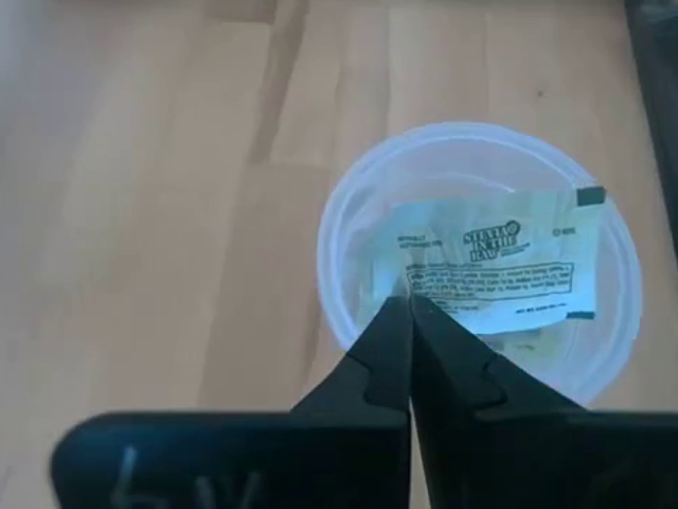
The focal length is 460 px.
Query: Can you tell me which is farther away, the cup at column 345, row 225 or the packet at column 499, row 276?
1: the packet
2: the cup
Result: 2: the cup
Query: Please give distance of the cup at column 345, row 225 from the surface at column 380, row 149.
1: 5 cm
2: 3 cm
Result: 2: 3 cm
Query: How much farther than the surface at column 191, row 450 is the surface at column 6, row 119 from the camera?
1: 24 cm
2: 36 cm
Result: 1: 24 cm
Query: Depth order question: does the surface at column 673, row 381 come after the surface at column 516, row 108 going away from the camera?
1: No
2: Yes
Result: 1: No
